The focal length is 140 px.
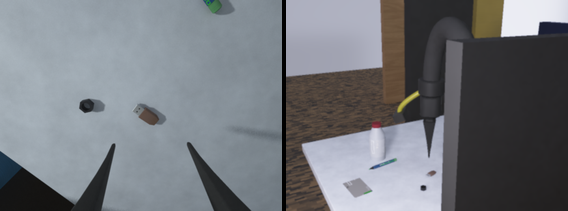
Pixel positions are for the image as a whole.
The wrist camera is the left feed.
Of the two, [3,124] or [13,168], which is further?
[13,168]

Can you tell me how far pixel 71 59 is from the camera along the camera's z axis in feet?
0.56

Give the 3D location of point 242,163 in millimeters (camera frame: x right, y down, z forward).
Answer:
(166, 96, 233)

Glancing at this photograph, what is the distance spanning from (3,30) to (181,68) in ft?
0.69

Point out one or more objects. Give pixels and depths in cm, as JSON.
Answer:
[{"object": "plug", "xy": [146, 115], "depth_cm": 19.1}, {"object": "nut", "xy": [85, 108], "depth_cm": 19.1}]

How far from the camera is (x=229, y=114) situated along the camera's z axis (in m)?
0.20

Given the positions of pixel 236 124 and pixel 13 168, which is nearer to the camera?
pixel 236 124

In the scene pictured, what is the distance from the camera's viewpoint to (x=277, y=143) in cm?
21.8

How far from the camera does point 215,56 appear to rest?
17.1 cm

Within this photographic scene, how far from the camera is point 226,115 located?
0.656 ft

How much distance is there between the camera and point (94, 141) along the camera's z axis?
8.46 inches

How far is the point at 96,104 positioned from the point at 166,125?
0.10 metres

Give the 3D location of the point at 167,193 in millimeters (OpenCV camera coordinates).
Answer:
(48, 159, 257)

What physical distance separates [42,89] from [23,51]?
47 millimetres

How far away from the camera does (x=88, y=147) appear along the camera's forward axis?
0.718 ft

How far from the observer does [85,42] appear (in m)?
0.17

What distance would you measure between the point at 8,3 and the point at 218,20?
0.23 meters

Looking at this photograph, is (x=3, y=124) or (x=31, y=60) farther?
(x=3, y=124)
